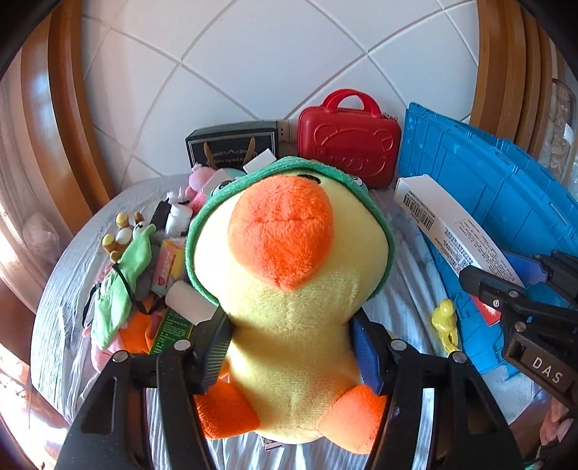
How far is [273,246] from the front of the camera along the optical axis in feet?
0.267

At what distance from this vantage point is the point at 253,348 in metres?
0.096

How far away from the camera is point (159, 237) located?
12.44 inches

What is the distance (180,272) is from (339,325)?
0.275 m

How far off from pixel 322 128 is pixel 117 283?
1.821 ft

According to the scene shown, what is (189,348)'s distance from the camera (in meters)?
0.071

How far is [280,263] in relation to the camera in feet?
0.267

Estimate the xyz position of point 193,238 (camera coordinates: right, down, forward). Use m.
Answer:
(-0.050, -0.002, 0.109)

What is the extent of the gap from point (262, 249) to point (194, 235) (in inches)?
1.84

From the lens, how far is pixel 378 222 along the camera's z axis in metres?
0.104

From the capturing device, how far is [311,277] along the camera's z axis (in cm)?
8.6

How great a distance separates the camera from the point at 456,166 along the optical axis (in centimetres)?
27.9

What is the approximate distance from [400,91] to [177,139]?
78.2 cm

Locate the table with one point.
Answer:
(57, 289)

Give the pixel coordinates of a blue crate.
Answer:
[487,203]

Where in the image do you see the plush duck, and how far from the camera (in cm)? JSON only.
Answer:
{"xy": [289, 289], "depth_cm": 8.6}

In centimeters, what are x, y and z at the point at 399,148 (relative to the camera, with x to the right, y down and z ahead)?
(31.1, -26.7, 53.1)

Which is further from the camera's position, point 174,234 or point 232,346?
point 174,234

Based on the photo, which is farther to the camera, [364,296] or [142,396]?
[364,296]

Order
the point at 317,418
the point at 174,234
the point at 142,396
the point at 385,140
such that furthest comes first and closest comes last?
the point at 385,140, the point at 174,234, the point at 317,418, the point at 142,396
